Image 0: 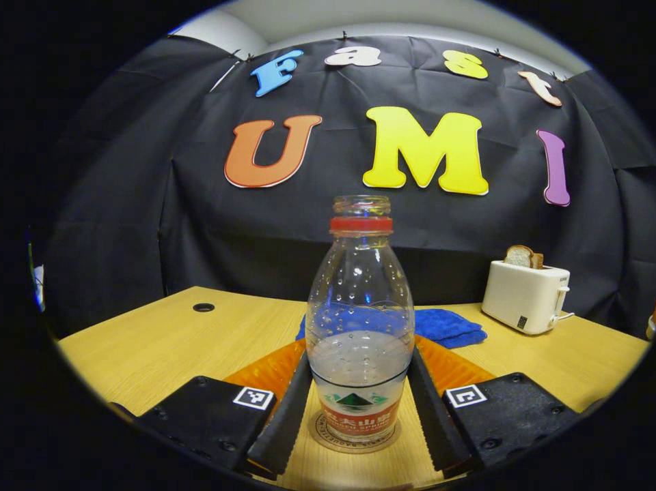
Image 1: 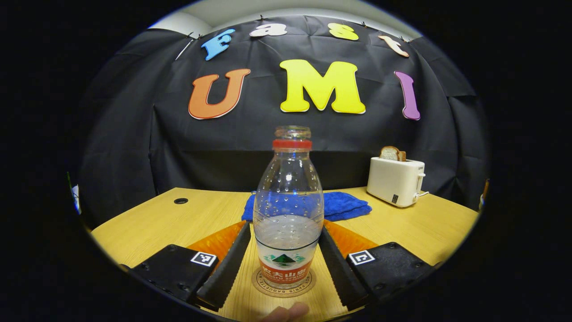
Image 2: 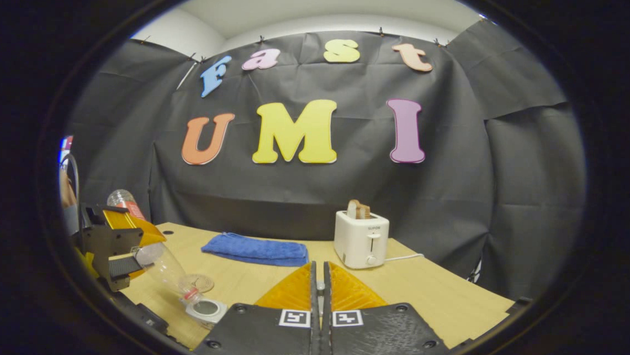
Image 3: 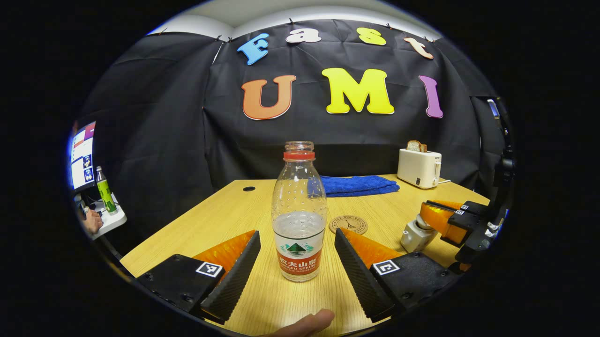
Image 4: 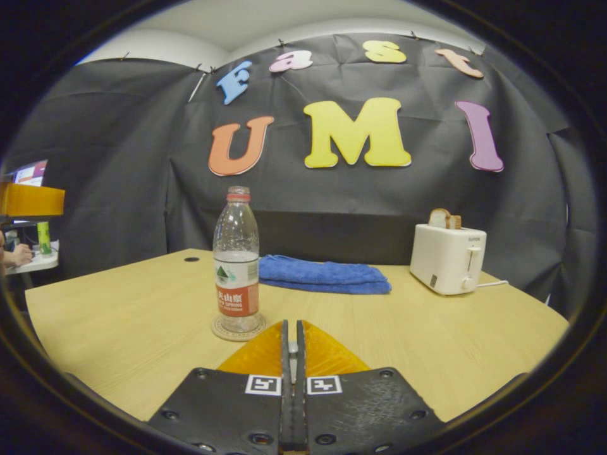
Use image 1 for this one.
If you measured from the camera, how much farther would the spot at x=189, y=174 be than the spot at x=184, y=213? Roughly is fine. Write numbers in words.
Twenty-two centimetres
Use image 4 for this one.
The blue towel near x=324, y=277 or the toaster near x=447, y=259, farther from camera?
The blue towel
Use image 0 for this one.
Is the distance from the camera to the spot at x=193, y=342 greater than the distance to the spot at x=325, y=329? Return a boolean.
True
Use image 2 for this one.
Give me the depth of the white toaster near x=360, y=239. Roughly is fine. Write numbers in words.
Forty-six centimetres
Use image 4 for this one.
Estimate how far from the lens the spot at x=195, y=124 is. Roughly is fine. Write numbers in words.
Eighty-nine centimetres
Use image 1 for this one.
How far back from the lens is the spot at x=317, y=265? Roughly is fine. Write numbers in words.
Sixteen centimetres
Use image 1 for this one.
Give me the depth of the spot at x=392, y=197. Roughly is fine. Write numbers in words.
Thirty-three centimetres
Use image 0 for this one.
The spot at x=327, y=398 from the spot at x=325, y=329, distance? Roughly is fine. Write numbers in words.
Six centimetres
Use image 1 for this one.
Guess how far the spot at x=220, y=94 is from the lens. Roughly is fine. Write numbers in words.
Forty-seven centimetres
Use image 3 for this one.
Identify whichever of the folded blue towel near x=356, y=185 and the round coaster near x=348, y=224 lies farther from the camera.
The folded blue towel
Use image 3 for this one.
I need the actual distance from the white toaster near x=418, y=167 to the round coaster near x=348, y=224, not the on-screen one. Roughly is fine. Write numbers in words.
Forty-one centimetres
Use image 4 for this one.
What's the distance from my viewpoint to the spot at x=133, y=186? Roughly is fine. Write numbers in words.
Seventy-four centimetres
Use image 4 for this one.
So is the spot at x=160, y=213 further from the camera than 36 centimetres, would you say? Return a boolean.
True
